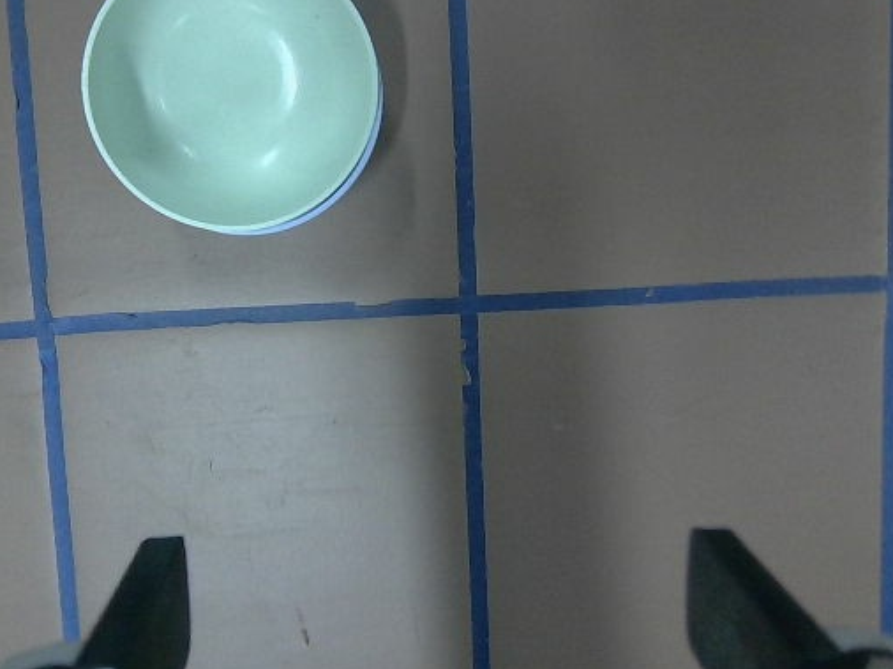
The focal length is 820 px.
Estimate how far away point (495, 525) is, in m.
0.48
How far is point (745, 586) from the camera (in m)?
0.12
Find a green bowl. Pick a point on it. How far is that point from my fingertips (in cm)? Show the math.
Where the fingertips would meet: at (431, 551), depth ≈ 16.0 cm
Green bowl: at (232, 94), depth ≈ 44.2 cm
Ahead = object depth - fingertip depth = 44.2 - 16.0 = 28.2 cm
Right of the fingertips ≈ -8.6 cm
Down from the fingertips ≈ -14.6 cm
Straight-line distance = sqrt(ahead^2 + right^2 + down^2) = sqrt(28.2^2 + (-8.6)^2 + (-14.6)^2) = 32.9 cm
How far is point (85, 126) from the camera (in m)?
0.46
